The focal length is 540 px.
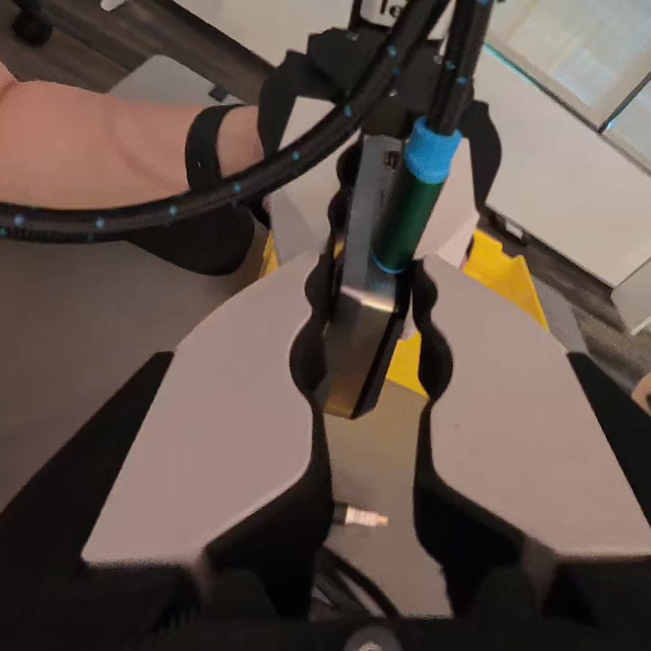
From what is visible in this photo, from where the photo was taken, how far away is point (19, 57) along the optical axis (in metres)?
1.819

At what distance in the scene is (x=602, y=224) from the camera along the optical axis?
127.24 inches

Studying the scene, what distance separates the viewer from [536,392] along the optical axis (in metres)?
0.084

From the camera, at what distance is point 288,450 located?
7.9 centimetres

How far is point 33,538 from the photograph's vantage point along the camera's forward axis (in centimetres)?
7.1

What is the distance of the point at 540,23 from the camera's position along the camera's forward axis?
256.7 cm

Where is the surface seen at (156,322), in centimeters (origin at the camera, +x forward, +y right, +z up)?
(43.1, -12.6, 0.5)

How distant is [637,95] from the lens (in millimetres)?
2739

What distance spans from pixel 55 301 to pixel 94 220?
334 mm

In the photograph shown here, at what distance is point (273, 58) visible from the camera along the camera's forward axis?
276.3 centimetres

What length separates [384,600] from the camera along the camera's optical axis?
1.212 ft

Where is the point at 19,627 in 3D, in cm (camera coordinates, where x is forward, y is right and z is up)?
(6.3, -3.1, -3.1)

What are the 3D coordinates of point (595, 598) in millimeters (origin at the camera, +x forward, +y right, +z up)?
(59, 30, -30)
